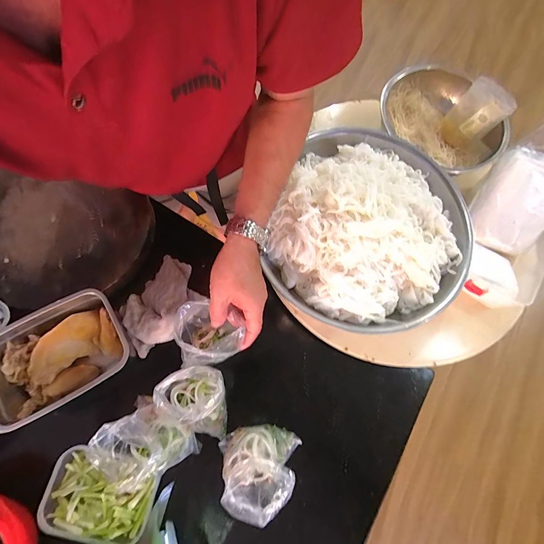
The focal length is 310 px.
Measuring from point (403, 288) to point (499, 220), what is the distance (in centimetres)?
25.7

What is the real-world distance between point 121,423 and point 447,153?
73.1 centimetres

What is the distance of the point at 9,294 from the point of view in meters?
0.52

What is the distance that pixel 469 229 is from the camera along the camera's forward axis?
0.51 m

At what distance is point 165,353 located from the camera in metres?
0.70

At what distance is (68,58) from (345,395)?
22.23 inches

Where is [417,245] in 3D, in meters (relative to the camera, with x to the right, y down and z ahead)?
(0.217, -0.040, 0.456)

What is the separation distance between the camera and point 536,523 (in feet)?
3.36

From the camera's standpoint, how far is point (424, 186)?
529 millimetres

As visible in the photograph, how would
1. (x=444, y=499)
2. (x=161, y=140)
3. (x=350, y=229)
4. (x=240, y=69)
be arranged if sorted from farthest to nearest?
1. (x=444, y=499)
2. (x=350, y=229)
3. (x=161, y=140)
4. (x=240, y=69)

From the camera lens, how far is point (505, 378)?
3.748 feet

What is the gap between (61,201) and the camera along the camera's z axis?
0.59 m

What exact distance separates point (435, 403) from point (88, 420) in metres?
1.11

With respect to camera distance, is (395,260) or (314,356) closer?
(395,260)

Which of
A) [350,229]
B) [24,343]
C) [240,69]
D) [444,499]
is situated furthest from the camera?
[444,499]

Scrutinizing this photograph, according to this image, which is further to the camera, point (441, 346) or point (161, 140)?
point (441, 346)

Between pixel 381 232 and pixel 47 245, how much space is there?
1.938 feet

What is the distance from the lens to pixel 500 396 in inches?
44.65

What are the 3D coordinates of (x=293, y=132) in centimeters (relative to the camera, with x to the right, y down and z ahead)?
(2.7, -17.6, 38.6)

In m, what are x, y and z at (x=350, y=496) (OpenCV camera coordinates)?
(0.130, 0.372, 0.506)

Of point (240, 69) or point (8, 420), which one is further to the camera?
point (8, 420)

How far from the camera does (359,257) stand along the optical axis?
1.461 feet

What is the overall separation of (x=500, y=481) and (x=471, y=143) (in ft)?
3.85
